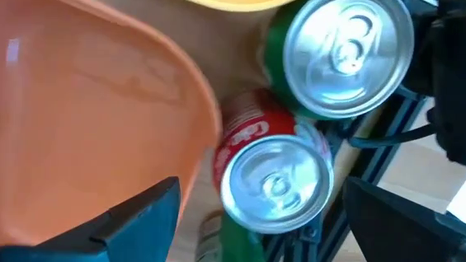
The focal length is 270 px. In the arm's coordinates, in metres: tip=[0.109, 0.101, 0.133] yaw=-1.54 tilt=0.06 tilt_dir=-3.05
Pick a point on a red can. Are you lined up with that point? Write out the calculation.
Red can: pixel (272, 180)
Going straight down, the gripper lands at: (263, 161)
Error right in the picture ≈ 0.006 m
Error up in the picture ≈ -0.011 m
Picture right, in the arm's axes = (cos(yaw), sin(yaw)) = (cos(-1.54), sin(-1.54)) = (0.031, -1.000)
Picture up, in the arm's axes = (-sin(yaw), cos(yaw)) = (1.000, 0.031)
Move = error right * picture right + error up * picture up = 0.006 * (0.031, -1.000) + (-0.011) * (1.000, 0.031) = (-0.011, -0.006) m
New position = tip + move = (0.109, 0.101) + (-0.011, -0.006) = (0.098, 0.095) m
Length of the move = sqrt((-0.011)^2 + (-0.006)^2) = 0.013 m
Lined up (within 0.02 m)? 0.013 < 0.02, so yes
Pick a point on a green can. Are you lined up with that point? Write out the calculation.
Green can: pixel (341, 49)
Going straight down, the gripper lands at: (263, 161)
Error right in the picture ≈ 0.033 m
Error up in the picture ≈ 0.052 m
Picture right, in the arm's axes = (cos(yaw), sin(yaw)) = (cos(-1.54), sin(-1.54)) = (0.031, -1.000)
Picture up, in the arm's axes = (-sin(yaw), cos(yaw)) = (1.000, 0.031)
Move = error right * picture right + error up * picture up = 0.033 * (0.031, -1.000) + 0.052 * (1.000, 0.031) = (0.053, -0.031) m
New position = tip + move = (0.109, 0.101) + (0.053, -0.031) = (0.162, 0.070) m
Length of the move = sqrt(0.053^2 + (-0.031)^2) = 0.061 m
Lined up (within 0.02 m)? 0.061 >= 0.02, so no
